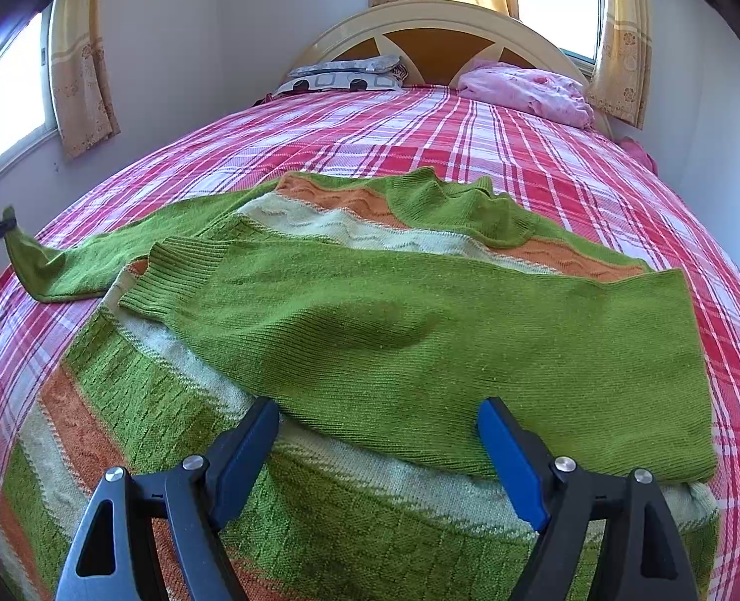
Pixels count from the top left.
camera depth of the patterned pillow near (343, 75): 42.4 inches
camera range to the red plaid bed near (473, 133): 17.7 inches
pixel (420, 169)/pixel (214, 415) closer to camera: Pixel (214, 415)
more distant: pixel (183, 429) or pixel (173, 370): Pixel (173, 370)
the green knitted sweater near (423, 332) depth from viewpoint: 5.2 inches
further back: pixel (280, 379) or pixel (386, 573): Pixel (280, 379)
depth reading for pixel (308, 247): 7.0 inches
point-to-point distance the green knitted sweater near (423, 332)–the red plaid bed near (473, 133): 18.3 inches
